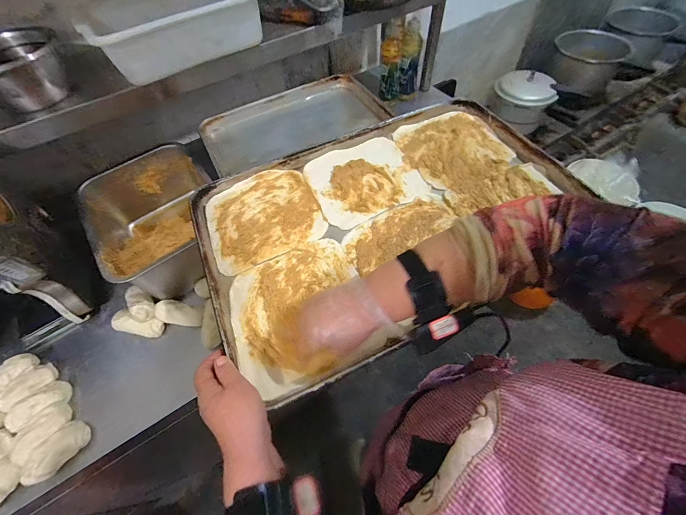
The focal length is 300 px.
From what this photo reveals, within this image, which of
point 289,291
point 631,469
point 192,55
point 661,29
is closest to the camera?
point 631,469

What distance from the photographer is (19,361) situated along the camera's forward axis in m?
0.598

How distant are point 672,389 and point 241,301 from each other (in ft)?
1.411

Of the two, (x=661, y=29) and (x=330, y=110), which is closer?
(x=330, y=110)

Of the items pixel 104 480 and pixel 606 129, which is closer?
pixel 104 480

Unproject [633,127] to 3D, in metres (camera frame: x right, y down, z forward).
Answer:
(1.909, -0.851, 1.955)

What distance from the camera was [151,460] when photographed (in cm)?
85.3

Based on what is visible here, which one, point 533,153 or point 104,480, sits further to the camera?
point 104,480

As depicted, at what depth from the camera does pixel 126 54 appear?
574 mm

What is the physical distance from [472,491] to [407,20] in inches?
45.16

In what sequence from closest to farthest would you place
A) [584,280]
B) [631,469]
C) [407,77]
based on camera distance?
1. [631,469]
2. [584,280]
3. [407,77]

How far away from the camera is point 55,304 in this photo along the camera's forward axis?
23.45 inches

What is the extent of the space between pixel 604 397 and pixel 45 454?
76.9cm

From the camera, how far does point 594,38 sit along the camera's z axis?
5.839ft

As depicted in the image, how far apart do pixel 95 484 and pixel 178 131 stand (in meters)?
0.986

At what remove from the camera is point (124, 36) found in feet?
1.831

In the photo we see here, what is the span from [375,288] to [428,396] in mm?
211

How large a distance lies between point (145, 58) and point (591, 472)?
2.830 ft

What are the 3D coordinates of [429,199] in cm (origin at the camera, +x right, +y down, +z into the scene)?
(14.9, -10.0, 51.3)

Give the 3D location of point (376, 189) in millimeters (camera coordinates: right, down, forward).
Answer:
(59, -120, 529)

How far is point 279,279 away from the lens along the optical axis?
44.4 cm

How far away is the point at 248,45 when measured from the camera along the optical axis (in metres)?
0.663

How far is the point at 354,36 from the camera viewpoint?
1099mm
